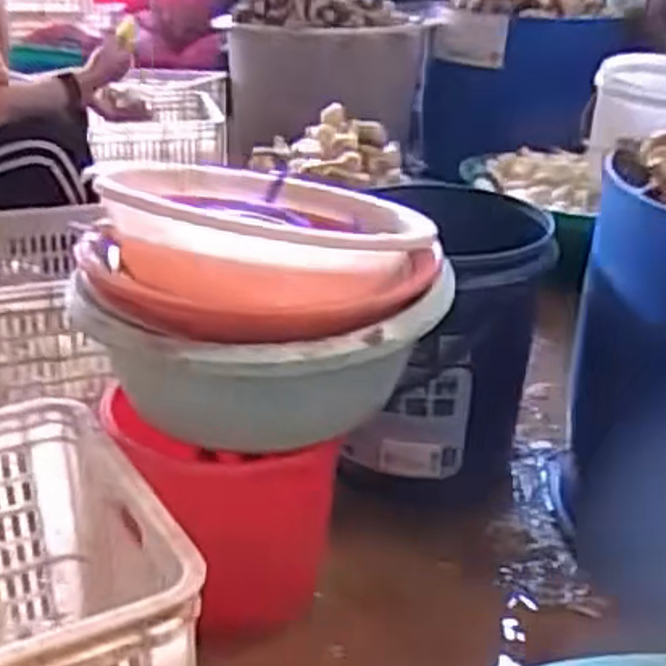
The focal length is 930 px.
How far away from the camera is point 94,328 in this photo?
0.881 m

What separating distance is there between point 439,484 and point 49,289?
1.947ft

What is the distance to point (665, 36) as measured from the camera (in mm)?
2330

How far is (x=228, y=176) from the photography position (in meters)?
1.135

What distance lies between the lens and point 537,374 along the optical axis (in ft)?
5.470

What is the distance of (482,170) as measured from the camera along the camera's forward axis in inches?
92.35

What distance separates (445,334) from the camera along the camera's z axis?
46.26 inches

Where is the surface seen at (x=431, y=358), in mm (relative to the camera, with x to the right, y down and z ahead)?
(122, 35, 1193)

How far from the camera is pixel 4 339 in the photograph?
132.0 centimetres

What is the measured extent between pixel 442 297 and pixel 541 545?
1.480 ft

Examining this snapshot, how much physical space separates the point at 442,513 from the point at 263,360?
549 millimetres

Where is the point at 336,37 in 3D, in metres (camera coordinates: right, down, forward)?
(0.001, -0.860, 2.791)

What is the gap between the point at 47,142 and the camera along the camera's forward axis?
1651mm

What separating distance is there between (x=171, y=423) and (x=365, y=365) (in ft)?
0.733

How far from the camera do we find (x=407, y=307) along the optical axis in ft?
2.852

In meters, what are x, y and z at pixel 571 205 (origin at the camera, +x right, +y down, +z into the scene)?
(0.524, -0.279, 2.124)
